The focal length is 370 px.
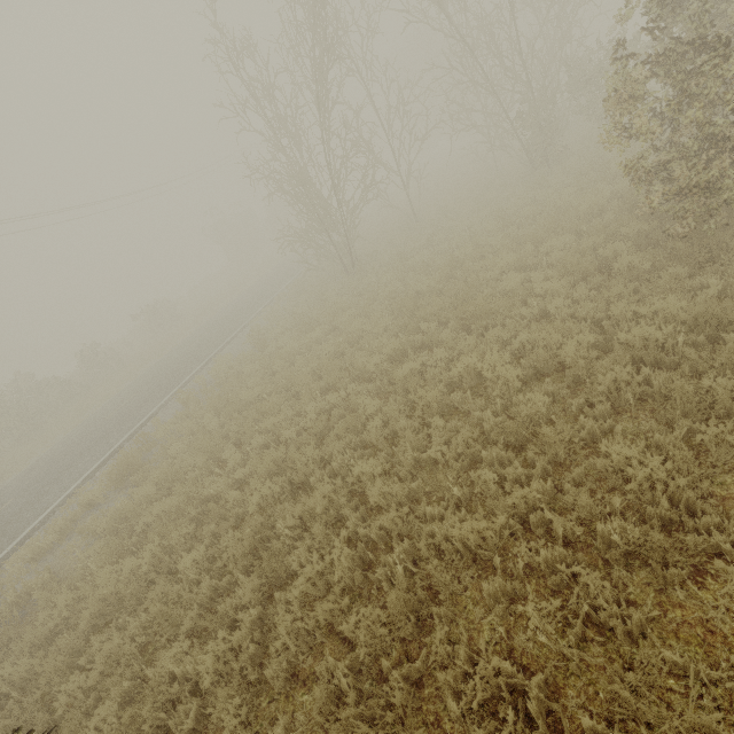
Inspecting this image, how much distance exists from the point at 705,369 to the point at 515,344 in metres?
2.72

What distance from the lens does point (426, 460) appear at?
19.4 ft

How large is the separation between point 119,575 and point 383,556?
542 centimetres

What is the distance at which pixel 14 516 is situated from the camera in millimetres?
11539

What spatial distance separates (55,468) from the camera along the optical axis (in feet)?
44.7

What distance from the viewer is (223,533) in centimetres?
641

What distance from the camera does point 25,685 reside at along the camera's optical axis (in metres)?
5.90

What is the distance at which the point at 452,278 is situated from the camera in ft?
39.3

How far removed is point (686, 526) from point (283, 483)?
5.71m

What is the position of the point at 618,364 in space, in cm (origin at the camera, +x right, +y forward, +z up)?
(366, 534, 4)

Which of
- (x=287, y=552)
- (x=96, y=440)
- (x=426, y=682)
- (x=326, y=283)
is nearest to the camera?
(x=426, y=682)

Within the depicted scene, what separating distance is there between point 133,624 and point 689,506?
292 inches

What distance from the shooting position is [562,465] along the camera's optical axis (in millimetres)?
4863

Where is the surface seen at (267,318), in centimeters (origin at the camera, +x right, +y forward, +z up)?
(-481, 1778, 236)

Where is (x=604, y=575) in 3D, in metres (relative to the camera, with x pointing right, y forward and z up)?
(2.38, 3.67, -2.08)

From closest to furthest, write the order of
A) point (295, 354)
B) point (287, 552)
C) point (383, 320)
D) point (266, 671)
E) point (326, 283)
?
point (266, 671)
point (287, 552)
point (383, 320)
point (295, 354)
point (326, 283)

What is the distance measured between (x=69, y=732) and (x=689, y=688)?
7.15 meters

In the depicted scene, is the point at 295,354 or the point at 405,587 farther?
the point at 295,354

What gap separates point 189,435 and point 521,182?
16946mm

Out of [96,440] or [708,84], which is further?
[96,440]

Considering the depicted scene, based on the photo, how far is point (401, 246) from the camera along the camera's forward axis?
1731cm

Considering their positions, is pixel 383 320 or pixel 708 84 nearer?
pixel 708 84
